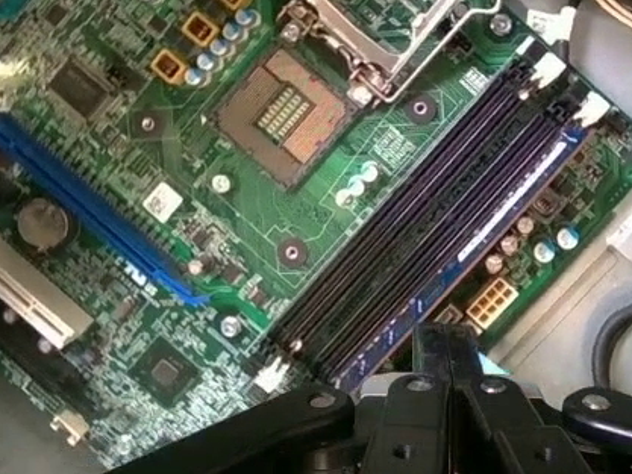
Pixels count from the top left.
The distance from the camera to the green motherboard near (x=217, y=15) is 23 cm.
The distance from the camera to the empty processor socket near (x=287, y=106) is 23 cm.
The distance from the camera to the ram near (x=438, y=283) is 21 cm.
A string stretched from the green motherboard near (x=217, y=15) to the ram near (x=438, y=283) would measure 13 cm.
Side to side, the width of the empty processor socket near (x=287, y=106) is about 4 cm.
